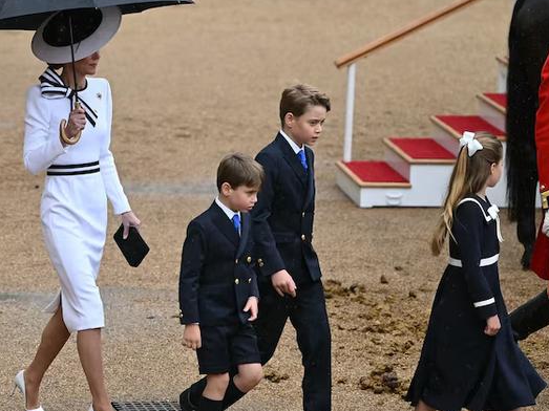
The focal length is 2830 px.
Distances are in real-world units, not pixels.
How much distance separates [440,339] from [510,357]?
0.25 metres

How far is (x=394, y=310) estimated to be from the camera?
45.8ft

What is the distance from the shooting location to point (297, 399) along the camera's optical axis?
1128 centimetres

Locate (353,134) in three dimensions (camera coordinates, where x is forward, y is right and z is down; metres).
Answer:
(22.80, 0.63, -0.57)

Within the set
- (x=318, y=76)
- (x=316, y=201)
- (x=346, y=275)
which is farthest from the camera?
(x=318, y=76)

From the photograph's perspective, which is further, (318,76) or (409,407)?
(318,76)

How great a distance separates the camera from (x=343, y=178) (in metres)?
19.3

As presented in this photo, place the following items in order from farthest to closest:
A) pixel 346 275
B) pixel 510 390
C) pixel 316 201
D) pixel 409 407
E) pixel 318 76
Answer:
pixel 318 76
pixel 316 201
pixel 346 275
pixel 409 407
pixel 510 390

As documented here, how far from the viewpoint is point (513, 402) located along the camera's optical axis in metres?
9.46

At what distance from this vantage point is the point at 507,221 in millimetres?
17699

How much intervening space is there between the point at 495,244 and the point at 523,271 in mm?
6073

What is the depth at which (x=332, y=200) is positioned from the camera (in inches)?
742

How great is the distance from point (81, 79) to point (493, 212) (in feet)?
5.38

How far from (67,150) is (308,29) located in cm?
2234

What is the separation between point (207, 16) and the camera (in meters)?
33.7

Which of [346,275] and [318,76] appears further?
[318,76]

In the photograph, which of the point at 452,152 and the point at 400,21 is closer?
the point at 452,152

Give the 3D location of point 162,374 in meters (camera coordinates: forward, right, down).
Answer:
(11.83, -0.47, 0.71)

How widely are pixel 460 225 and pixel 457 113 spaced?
14531 mm

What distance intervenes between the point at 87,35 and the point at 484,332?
1860 mm

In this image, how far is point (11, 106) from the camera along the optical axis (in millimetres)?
24400

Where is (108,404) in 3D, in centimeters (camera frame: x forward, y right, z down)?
(1016, -60, 71)

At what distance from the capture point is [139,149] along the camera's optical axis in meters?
21.6
